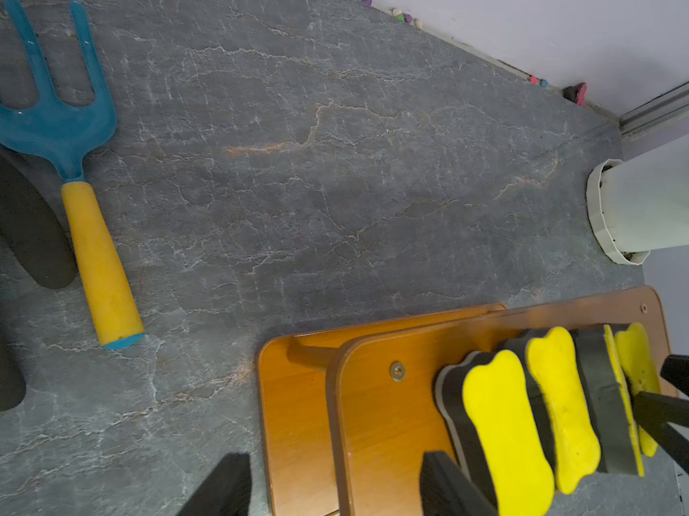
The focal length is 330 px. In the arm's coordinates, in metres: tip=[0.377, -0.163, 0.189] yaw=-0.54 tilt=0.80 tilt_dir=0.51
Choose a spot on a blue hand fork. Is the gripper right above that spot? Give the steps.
Blue hand fork: pixel (82, 199)
Spot straight below the gripper: (226, 400)
Error right in the picture ~ -0.099 m
Error up in the picture ~ 0.122 m
Picture right, in the arm's axes = (cos(yaw), sin(yaw)) = (cos(-0.54), sin(-0.54)) = (0.858, -0.514)
Picture up, in the arm's axes = (-sin(yaw), cos(yaw)) = (0.514, 0.858)
Move = error right * picture right + error up * picture up = -0.099 * (0.858, -0.514) + 0.122 * (0.514, 0.858) = (-0.022, 0.156) m
New position = tip + move = (0.377, -0.163) + (-0.022, 0.156) = (0.355, -0.007) m
Length of the move = sqrt((-0.022)**2 + 0.156**2) = 0.158 m
Lined up (within 0.02 m)? 0.158 >= 0.02, so no
